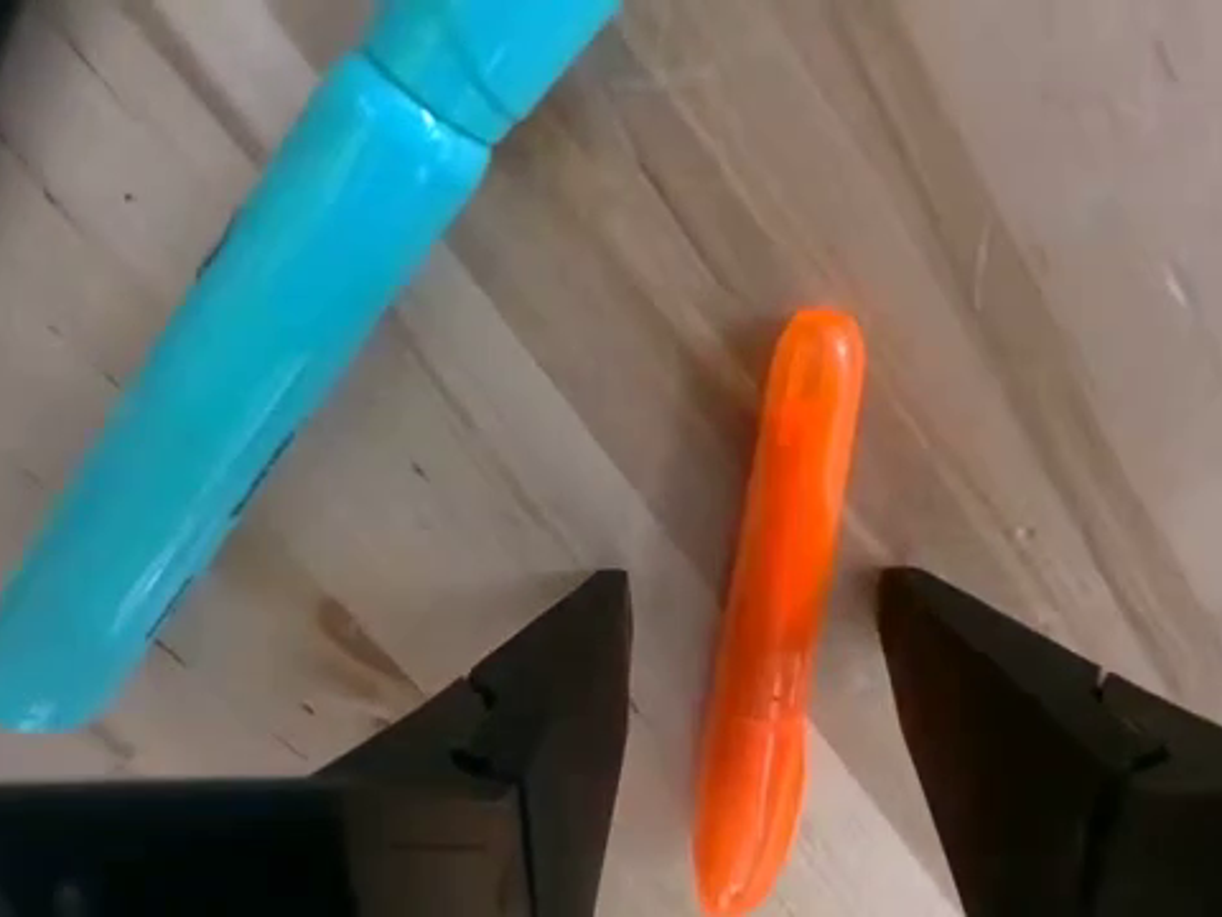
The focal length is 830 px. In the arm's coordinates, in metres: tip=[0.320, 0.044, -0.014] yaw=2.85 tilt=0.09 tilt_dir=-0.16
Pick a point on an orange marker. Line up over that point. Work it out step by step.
Orange marker: pixel (782, 592)
Spot straight below the gripper: (769, 603)
Offset right in the picture ≈ 0.001 m
Offset up in the picture ≈ 0.006 m
Picture right, in the arm's axes = (cos(yaw), sin(yaw)) = (cos(2.85), sin(2.85)) = (-0.958, 0.287)
Picture up, in the arm's axes = (-sin(yaw), cos(yaw)) = (-0.287, -0.958)
Move = offset right * picture right + offset up * picture up = 0.001 * (-0.958, 0.287) + 0.006 * (-0.287, -0.958) = (-0.003, -0.005) m
New position = tip + move = (0.320, 0.044) + (-0.003, -0.005) = (0.317, 0.039) m
Length of the move = sqrt((-0.003)^2 + (-0.005)^2) = 0.006 m
Lined up before the move (within 0.02 m)? 0.006 < 0.02, so yes
